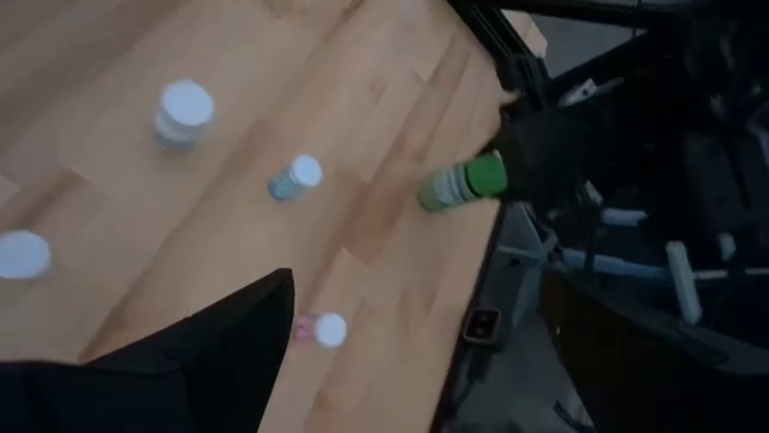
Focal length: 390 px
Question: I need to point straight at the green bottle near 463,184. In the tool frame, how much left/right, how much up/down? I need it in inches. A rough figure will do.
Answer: 3 in to the right and 2 in down

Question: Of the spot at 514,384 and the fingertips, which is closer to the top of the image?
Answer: the fingertips

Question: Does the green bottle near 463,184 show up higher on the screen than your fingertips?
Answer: yes

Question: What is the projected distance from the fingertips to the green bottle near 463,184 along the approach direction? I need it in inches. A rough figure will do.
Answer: about 12 in

